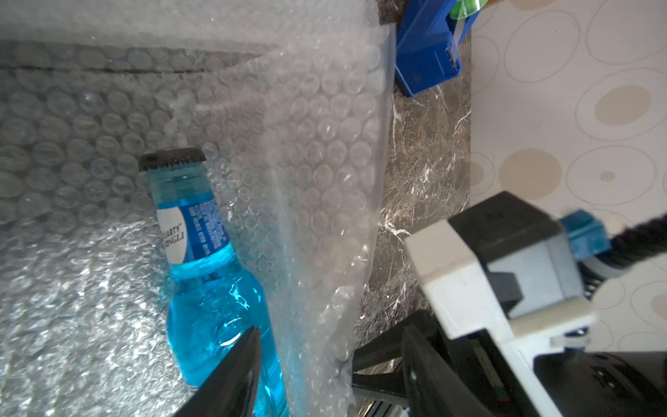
State whether the gripper appears to the left or right of the bubble wrap at pixel (93, 277) in the photo. Answer: Right.
What horizontal direction, left or right, takes the blue bottle at pixel (219, 303) to the bubble wrap at pixel (93, 277) in this picture? Answer: Left.
